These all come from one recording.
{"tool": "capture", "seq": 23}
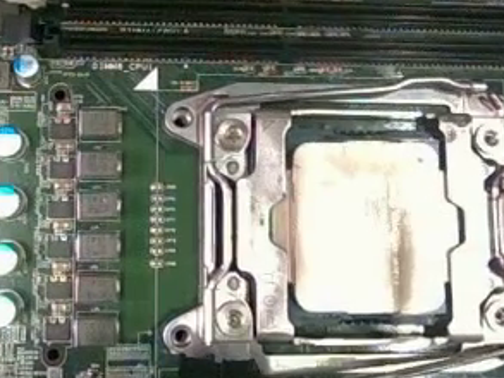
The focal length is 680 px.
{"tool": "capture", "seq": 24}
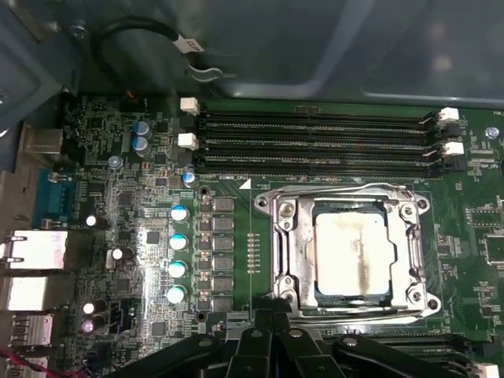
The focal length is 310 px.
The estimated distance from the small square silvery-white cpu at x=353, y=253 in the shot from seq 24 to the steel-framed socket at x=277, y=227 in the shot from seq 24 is 4.4 centimetres.
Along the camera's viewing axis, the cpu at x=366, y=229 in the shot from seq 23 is 18.1 centimetres out.
